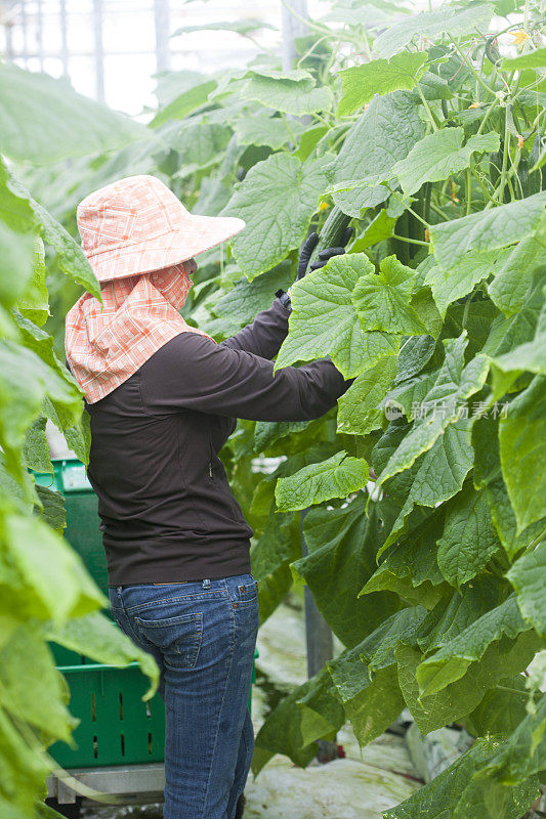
**Question:** What distance separates the jacket sleeve seen at <235, 382> from the cucumber seen at <331, 231>?
**Answer:** 38 cm

**Question:** I want to know how far the sun hat seen at <134, 279> is from the dark glove seen at <321, 254>.
**Answer:** 36 cm

**Question:** what is distance of the jacket sleeve seen at <235, 382> to the camera
**Answer:** 246 cm

**Question:** What's the distance to the metal pole seen at <317, 646> from the camera position?
**Answer:** 344 cm

**Question:** So how far is the metal pole seen at <317, 646> from the spot at pixel <523, 226>?
**Answer:** 173 cm

**Question:** Could you tell me how far apart the spot at pixel <519, 291> and the spot at pixel <213, 643> really are?
**Answer:** 91 cm

**Question:** Judge whether the cucumber seen at <331, 231> lies more than 140 cm away from the camera. Return a boolean.
**Answer:** true

**Question:** Is the dark glove seen at <321, 254> more distant from the camera than 600 cm? Return a boolean.
**Answer:** false

